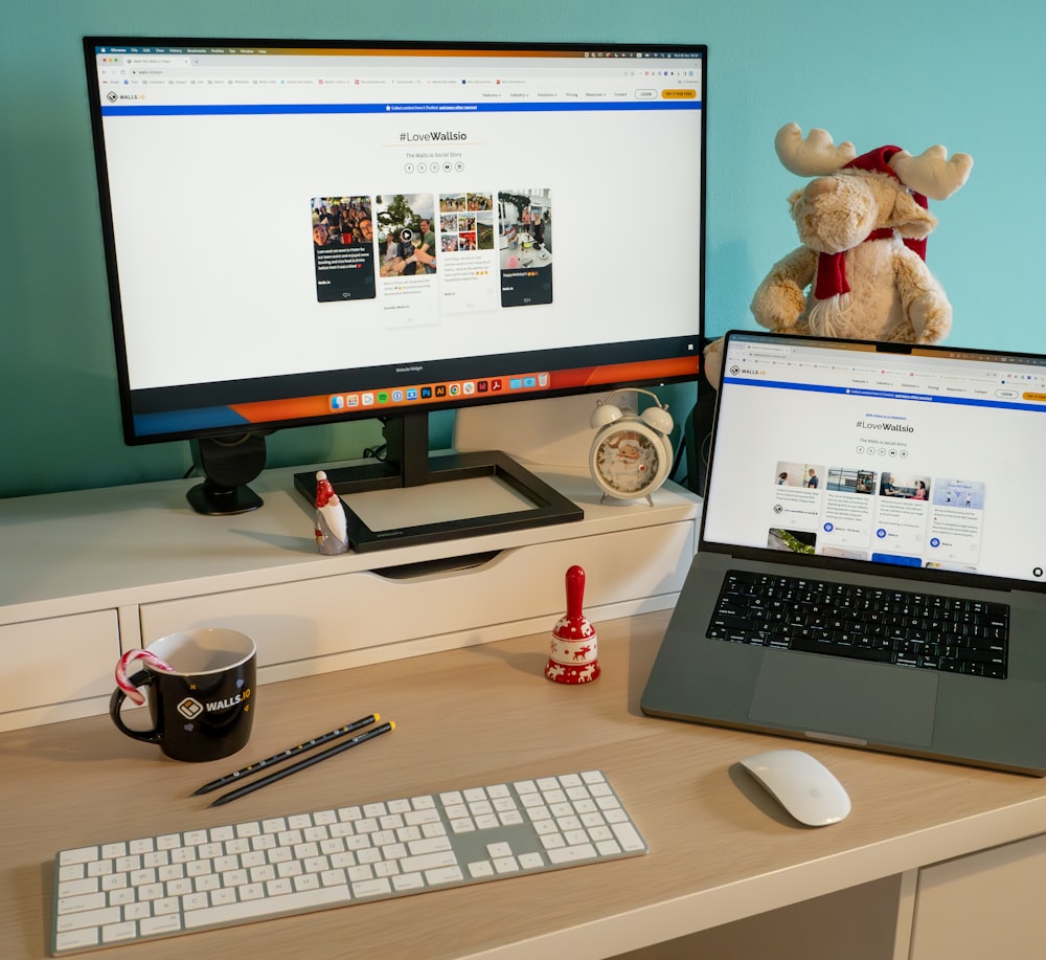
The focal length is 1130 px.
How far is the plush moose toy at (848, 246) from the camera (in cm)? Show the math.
Edge pixels: (887, 145), (858, 340)
True size across the line of sight: about 21.9 cm
Apparent size = sqrt((887 - 858)^2 + (340 - 145)^2) = 197 px
Distance = focal length * true size / apparent size = 1130 * 21.9 / 197 = 125.6 cm
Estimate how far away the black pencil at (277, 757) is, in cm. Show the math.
Edge pixels: (192, 794), (380, 716)
True size across the line of sight: about 16.8 cm
Apparent size = sqrt((380 - 192)^2 + (794 - 716)^2) = 204 px
Distance = focal length * true size / apparent size = 1130 * 16.8 / 204 = 93.1 cm
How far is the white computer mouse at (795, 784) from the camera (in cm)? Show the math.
Edge pixels: (768, 751), (839, 822)
True size across the line of sight: about 7.7 cm
Apparent size = sqrt((839 - 768)^2 + (822 - 751)^2) = 100 px
Distance = focal length * true size / apparent size = 1130 * 7.7 / 100 = 87.0 cm
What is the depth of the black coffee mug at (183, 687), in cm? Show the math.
Edge pixels: (110, 697), (256, 697)
True size across the line of sight: about 11.9 cm
Apparent size = 256 - 110 = 146 px
Distance = focal length * true size / apparent size = 1130 * 11.9 / 146 = 92.1 cm
